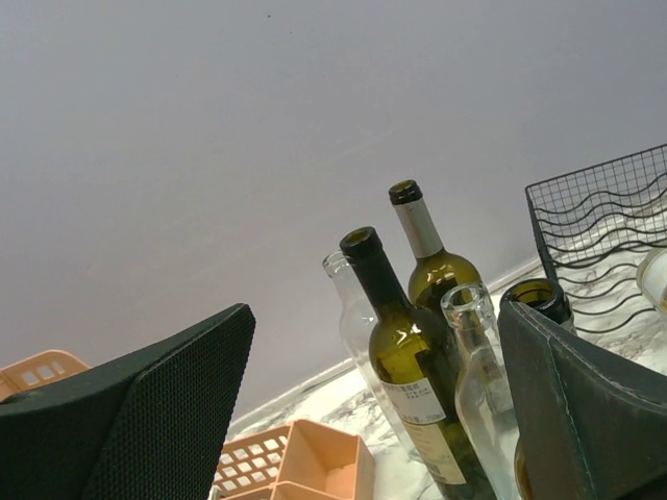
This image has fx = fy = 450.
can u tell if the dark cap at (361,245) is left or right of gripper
Left
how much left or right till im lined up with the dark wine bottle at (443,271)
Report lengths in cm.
Right: 5.2 cm
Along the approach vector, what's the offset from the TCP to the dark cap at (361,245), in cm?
13.5 cm
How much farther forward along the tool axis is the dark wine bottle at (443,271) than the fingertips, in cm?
17.7 cm
